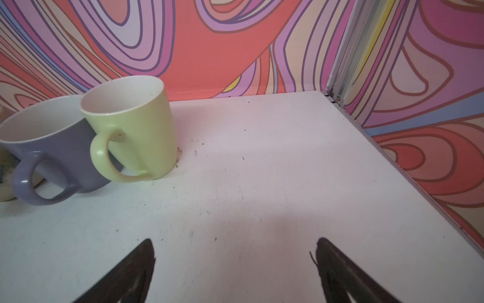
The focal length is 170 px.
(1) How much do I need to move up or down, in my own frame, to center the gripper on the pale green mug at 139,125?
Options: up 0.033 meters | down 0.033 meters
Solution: up 0.033 meters
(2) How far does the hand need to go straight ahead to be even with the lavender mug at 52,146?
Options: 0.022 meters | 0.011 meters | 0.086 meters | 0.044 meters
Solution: 0.086 meters
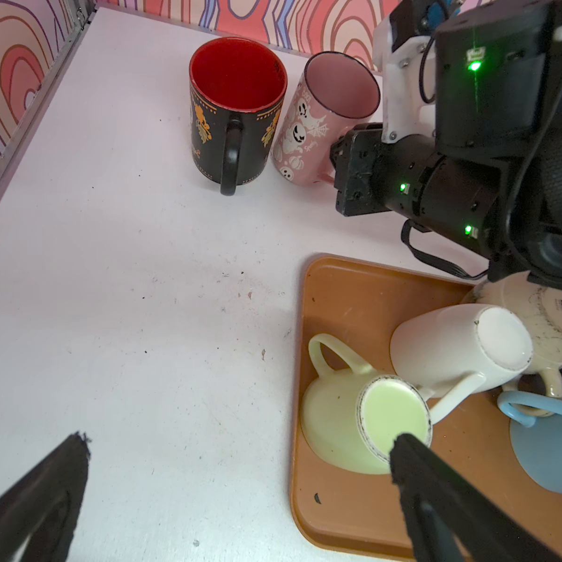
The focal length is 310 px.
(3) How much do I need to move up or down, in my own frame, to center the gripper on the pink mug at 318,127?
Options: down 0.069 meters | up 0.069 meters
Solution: up 0.069 meters
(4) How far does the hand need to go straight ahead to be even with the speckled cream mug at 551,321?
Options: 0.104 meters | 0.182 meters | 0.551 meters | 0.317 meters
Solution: 0.182 meters
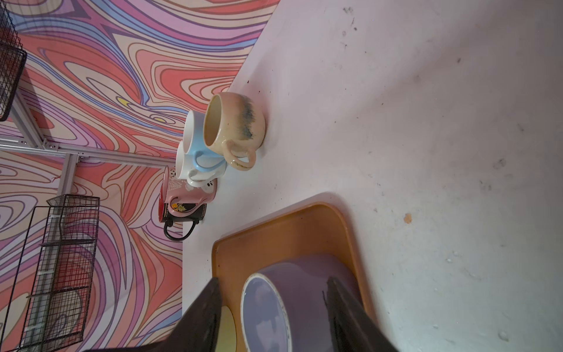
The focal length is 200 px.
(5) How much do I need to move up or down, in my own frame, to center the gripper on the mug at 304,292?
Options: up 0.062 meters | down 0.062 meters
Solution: down 0.062 meters
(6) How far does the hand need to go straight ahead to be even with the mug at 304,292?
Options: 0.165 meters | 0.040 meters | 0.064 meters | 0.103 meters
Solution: 0.040 meters
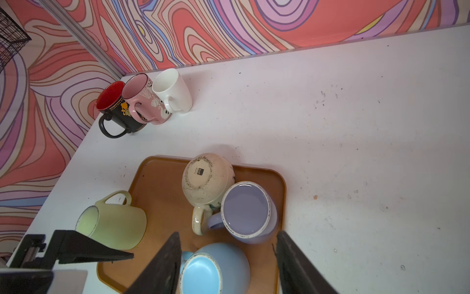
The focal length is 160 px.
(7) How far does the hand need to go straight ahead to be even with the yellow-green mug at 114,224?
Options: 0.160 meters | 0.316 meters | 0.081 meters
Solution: 0.160 meters
